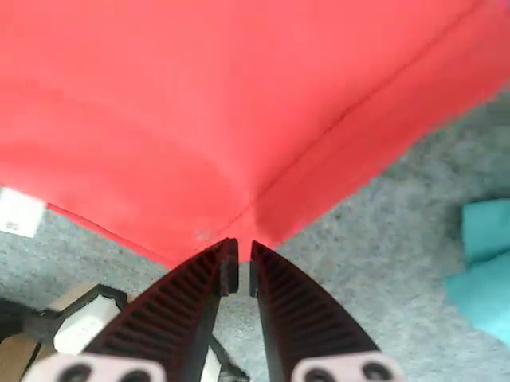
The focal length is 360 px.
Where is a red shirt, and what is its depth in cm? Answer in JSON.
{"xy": [222, 103], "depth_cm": 13.4}
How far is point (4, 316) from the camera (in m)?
0.24
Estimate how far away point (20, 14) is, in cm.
12.4
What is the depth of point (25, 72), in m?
0.14
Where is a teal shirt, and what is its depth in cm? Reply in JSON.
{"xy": [485, 263], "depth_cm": 13.5}
